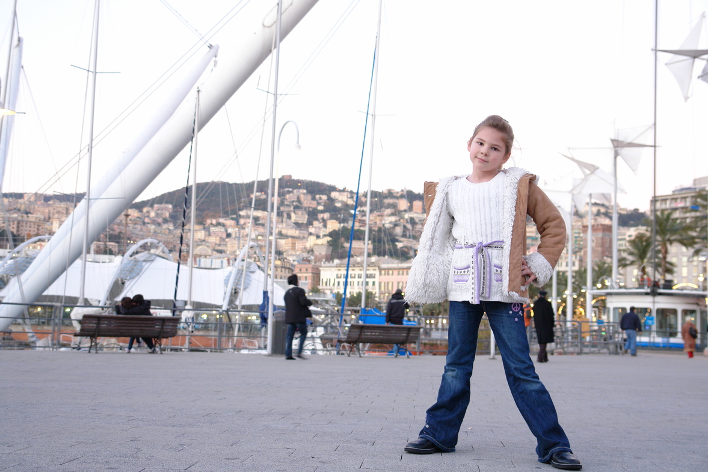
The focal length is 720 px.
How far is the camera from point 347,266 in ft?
83.8

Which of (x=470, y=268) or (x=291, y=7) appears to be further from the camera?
(x=291, y=7)

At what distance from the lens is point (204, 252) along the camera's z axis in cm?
6698

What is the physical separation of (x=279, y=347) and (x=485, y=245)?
12.2 meters

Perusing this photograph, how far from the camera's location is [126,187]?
76.9ft

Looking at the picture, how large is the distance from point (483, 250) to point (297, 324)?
1049 centimetres

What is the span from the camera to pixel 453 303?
383cm

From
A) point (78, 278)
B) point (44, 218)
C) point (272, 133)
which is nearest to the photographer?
point (272, 133)

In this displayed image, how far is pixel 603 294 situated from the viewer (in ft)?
128

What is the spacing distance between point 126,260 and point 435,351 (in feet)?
94.6

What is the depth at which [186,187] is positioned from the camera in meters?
27.9

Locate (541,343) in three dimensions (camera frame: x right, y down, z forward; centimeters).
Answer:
(427, 245, 1650)

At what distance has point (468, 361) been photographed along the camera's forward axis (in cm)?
382

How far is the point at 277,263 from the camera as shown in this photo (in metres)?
59.0

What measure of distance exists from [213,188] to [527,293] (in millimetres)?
29186

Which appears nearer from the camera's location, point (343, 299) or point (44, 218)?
point (343, 299)

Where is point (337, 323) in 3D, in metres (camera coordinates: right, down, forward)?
(-0.47, 2.54, 21.06)

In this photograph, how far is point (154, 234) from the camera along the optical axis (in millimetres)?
60354

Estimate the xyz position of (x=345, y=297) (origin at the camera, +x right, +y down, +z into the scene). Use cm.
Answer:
(-27, 196, 2314)

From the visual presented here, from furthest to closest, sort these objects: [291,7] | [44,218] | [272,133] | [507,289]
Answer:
[44,218] > [291,7] > [272,133] > [507,289]

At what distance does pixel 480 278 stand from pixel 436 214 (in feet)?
1.52

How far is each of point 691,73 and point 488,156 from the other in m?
33.4

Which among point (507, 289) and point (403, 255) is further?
point (403, 255)
